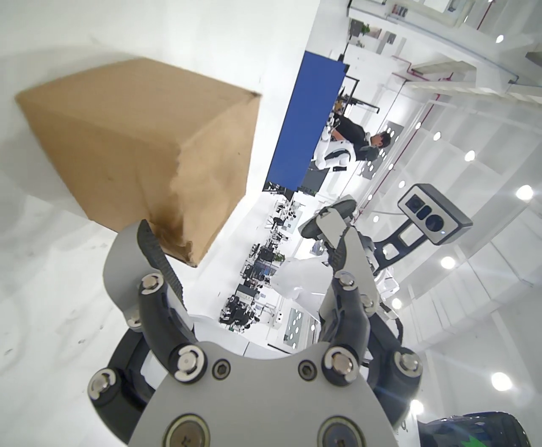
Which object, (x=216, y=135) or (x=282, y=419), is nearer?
(x=282, y=419)

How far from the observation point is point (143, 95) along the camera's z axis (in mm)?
90

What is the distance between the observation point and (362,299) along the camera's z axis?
3.33 inches

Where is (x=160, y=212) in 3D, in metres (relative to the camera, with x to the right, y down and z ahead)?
(-0.051, -0.008, 0.099)

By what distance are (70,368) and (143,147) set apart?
21.2 cm

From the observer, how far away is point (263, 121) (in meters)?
0.418

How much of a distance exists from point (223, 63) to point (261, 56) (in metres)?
0.115

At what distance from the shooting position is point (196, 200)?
105 mm

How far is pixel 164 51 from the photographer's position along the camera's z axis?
0.132 metres

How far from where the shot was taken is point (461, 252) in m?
4.858

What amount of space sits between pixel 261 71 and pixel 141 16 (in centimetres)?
24.0

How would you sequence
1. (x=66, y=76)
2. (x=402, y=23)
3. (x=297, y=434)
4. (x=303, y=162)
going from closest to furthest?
(x=297, y=434) → (x=66, y=76) → (x=303, y=162) → (x=402, y=23)

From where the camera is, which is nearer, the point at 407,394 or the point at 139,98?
the point at 407,394

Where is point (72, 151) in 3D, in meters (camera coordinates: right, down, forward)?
(-0.086, -0.035, 0.085)

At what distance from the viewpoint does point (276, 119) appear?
50.9 centimetres

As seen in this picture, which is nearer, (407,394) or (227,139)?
(407,394)

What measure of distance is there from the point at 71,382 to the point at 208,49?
32.6cm

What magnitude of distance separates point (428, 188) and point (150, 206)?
10.52 inches

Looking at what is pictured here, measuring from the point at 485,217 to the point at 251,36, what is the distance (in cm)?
667.6

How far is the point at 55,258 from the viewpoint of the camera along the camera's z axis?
0.117 meters

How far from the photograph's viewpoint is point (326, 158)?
2.288 meters

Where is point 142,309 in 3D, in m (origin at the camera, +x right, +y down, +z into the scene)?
(-0.042, 0.028, 0.068)

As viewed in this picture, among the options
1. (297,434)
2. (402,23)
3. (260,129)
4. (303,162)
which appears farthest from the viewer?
(402,23)
